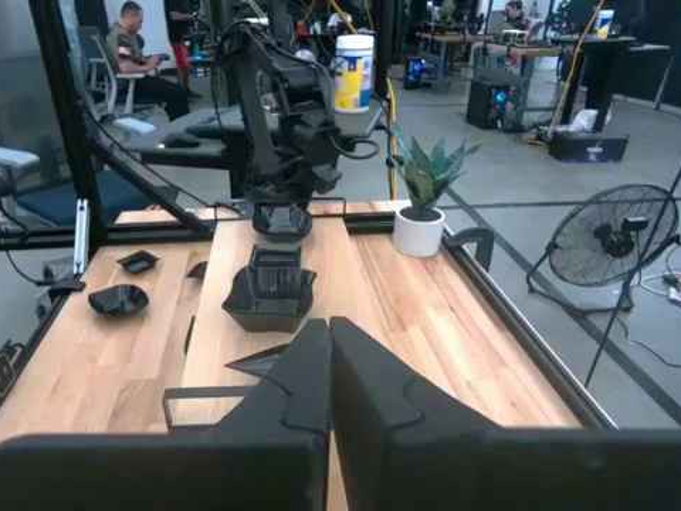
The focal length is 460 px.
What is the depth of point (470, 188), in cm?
351.4
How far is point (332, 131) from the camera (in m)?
0.71
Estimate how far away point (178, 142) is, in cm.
139.4
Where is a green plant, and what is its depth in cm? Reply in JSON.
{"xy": [433, 171], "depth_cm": 82.9}
